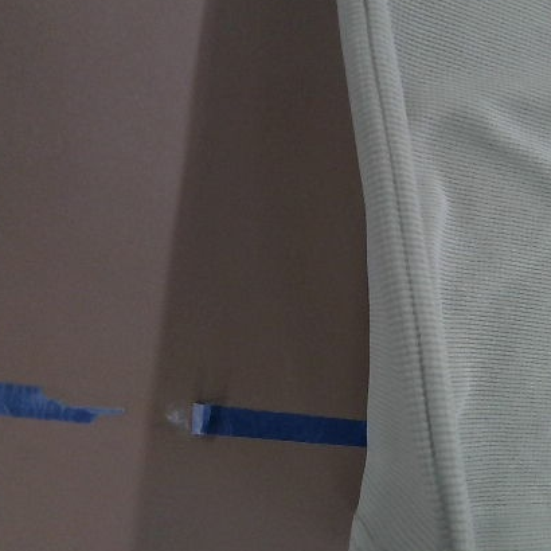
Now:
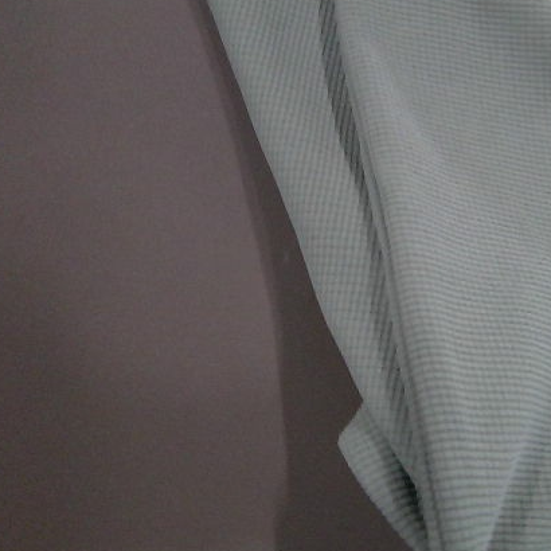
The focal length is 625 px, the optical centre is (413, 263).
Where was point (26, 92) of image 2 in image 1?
out of view
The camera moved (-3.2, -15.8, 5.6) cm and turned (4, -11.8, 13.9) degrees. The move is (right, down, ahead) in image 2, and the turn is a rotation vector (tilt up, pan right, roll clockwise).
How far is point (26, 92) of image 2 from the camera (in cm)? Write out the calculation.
Match in image 1: out of view, so can't triangulate
Estimated depth ~ 17.7 cm
